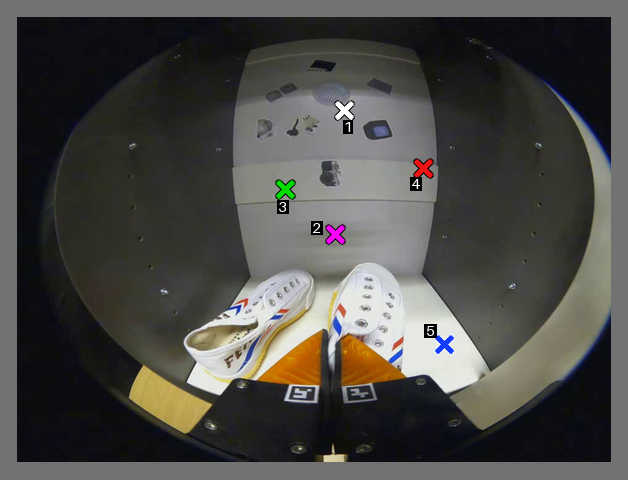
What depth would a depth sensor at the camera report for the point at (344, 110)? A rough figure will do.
26cm

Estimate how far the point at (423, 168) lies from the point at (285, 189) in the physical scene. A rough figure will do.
23cm

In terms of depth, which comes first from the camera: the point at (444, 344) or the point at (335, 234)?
the point at (444, 344)

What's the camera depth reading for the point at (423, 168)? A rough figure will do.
28cm

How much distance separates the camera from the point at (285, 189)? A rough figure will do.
32cm

